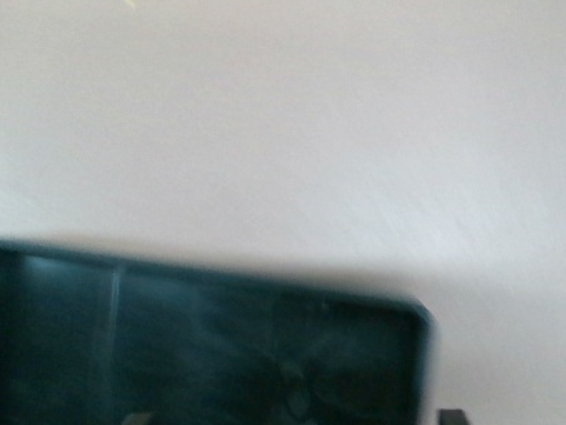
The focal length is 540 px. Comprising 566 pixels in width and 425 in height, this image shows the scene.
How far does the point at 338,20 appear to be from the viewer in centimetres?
32.1

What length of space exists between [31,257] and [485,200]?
28.0 cm

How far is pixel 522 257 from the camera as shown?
0.947ft

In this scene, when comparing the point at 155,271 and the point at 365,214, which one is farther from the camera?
the point at 155,271

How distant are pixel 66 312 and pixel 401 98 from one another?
24.2 centimetres

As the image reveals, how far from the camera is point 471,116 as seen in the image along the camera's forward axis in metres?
0.30

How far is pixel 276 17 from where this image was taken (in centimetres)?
32.9

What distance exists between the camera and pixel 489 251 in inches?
11.53

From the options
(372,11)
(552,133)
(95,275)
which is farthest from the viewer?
(95,275)

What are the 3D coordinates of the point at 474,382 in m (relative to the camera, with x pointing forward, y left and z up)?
(0.289, -0.108, -0.096)

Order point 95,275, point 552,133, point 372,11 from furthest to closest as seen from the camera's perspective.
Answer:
point 95,275, point 372,11, point 552,133

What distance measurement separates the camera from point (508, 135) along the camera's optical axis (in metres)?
0.29

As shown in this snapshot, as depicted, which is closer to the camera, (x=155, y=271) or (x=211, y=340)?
(x=211, y=340)

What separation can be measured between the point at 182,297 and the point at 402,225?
13.4 centimetres

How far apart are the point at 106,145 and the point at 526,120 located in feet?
0.83

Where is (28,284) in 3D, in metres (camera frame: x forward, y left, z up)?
(0.348, 0.159, -0.046)

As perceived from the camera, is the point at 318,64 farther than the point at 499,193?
Yes

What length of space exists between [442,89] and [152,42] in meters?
0.18

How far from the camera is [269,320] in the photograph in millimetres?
298

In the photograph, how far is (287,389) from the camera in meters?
0.29

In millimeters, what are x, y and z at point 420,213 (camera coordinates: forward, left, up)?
(303, -79, 0)

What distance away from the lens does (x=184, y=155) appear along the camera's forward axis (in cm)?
33.4

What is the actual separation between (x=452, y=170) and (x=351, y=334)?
0.11 meters
